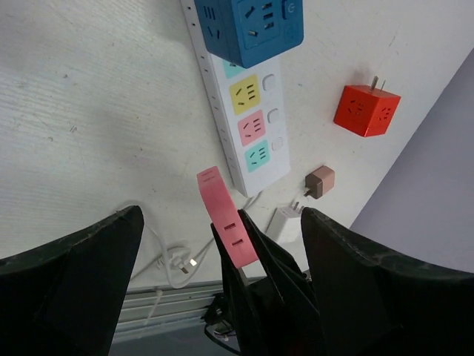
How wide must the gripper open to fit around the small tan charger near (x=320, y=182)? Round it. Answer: approximately 5 centimeters
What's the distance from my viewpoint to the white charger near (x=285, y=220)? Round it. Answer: approximately 48 centimeters
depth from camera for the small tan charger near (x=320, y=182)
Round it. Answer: approximately 48 centimeters
